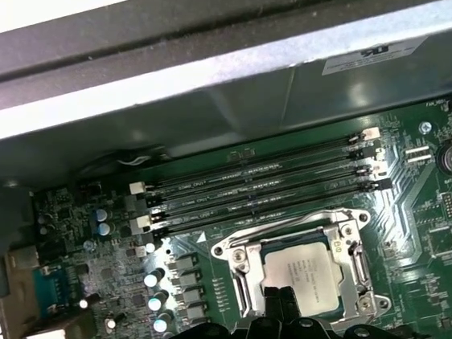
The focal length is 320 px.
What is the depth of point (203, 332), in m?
0.102
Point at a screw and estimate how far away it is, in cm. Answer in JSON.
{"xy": [424, 127], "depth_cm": 20.1}
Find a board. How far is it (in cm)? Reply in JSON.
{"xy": [437, 218], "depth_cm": 20.0}
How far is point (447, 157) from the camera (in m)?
0.196
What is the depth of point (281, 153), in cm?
20.3
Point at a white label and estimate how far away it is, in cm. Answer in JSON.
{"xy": [388, 53], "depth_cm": 9.9}
